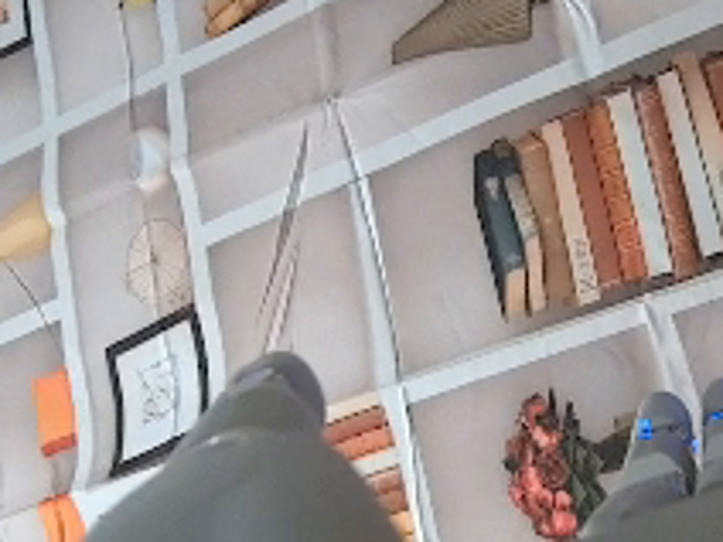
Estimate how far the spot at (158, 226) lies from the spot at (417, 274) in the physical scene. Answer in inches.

9.8 in

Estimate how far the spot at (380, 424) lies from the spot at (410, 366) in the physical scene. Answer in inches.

1.8 in

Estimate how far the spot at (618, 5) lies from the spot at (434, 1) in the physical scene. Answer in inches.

6.0 in

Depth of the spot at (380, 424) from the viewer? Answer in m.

0.560 m

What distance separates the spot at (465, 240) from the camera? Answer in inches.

21.7 in

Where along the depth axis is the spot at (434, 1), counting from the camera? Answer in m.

0.602 m

